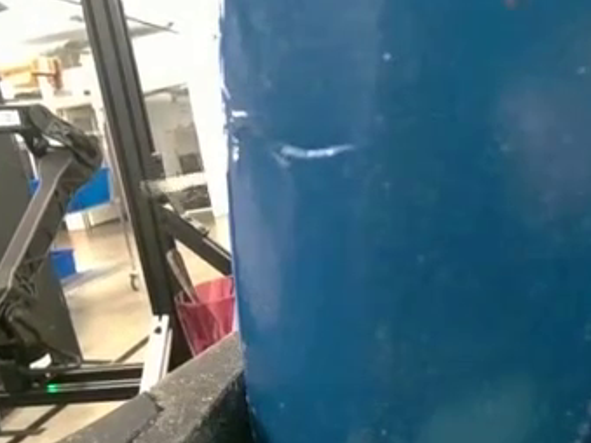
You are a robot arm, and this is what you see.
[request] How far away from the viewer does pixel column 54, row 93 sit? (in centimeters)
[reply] 421.2 cm
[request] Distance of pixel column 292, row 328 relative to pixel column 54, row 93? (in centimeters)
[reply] 459.1 cm
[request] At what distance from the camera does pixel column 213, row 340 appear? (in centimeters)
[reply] 54.3 cm
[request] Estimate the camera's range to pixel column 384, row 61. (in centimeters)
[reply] 4.4 cm
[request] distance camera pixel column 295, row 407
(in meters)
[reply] 0.066 m
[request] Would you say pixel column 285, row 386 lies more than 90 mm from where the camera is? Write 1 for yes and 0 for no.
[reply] 0
